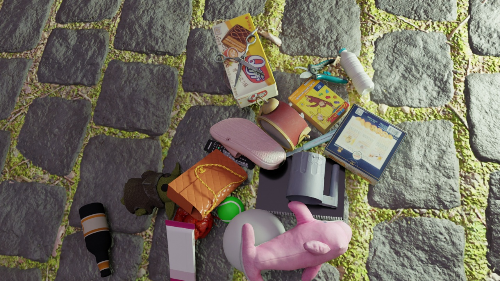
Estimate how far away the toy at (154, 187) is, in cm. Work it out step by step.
Edge pixels: (122, 203), (175, 203)
True span ≈ 13.3 cm
Span in pixels = 175 - 122 = 53 px
Focal length ≈ 360 px
Depth = focal length × true span / span in pixels = 360 × 13.3 / 53 = 90.3 cm
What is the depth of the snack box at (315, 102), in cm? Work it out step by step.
Edge pixels: (299, 86), (338, 120)
True span ≈ 13.2 cm
Span in pixels = √((338 - 299)² + (120 - 86)²) = 52 px
Depth = focal length × true span / span in pixels = 360 × 13.2 / 52 = 91.4 cm
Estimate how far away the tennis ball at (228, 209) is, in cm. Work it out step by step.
Edge pixels: (218, 216), (240, 200)
True span ≈ 6.7 cm
Span in pixels = √((240 - 218)² + (216 - 200)²) = 27 px
Depth = focal length × true span / span in pixels = 360 × 6.7 / 27 = 89.3 cm
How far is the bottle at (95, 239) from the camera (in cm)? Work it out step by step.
Edge pixels: (90, 203), (106, 276)
True span ≈ 18.9 cm
Span in pixels = √((106 - 90)² + (276 - 203)²) = 75 px
Depth = focal length × true span / span in pixels = 360 × 18.9 / 75 = 90.7 cm
